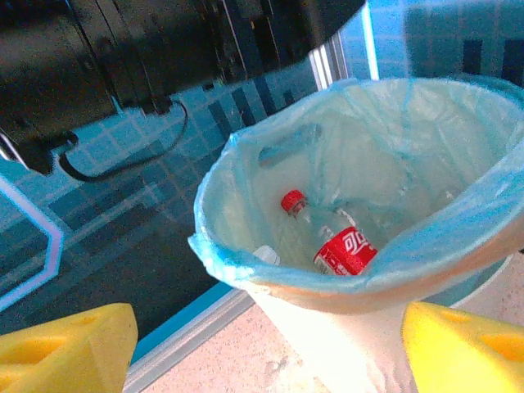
1. Compared with the jaws, is the pink-labelled bottle on the left or the right? Tell me briefly.
Right, that's it.
2. Robot, how far forward along the tool axis is the pink-labelled bottle from your fingertips, in millimetres? Tell me briefly.
About 212 mm.
